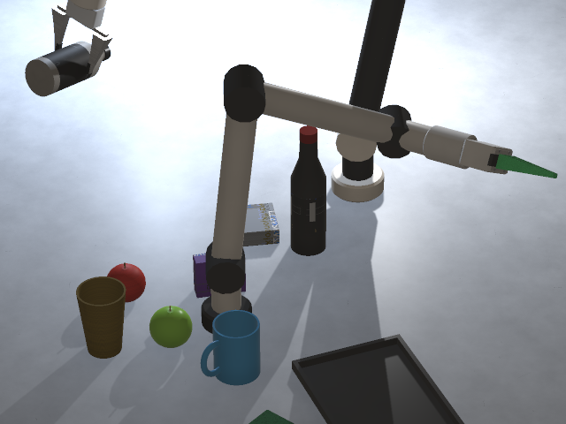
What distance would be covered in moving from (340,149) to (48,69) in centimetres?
51.9

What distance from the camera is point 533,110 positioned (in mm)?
3911

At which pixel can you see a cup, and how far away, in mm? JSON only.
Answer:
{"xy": [102, 314], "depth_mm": 3240}

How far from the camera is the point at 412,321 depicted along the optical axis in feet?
11.079

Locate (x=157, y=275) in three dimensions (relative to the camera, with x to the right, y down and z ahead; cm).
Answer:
(-20.8, 10.5, 348.5)

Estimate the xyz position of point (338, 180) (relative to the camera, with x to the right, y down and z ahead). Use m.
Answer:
(0.097, -0.055, 3.656)

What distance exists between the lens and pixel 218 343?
10.514 feet

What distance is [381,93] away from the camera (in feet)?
11.686

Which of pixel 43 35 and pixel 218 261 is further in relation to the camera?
pixel 43 35

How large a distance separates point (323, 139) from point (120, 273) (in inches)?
23.73

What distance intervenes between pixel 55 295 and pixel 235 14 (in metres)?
0.990

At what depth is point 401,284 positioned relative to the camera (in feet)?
11.348

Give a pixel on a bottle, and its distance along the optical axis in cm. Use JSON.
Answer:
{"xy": [61, 68], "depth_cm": 356.0}

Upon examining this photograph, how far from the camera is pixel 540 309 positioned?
3.400 metres

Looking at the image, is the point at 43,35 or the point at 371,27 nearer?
the point at 371,27

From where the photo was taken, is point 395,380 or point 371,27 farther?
point 371,27

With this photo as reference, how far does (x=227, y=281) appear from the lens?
3288mm

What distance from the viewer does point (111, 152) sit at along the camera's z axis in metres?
3.800

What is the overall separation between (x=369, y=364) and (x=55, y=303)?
1.753ft
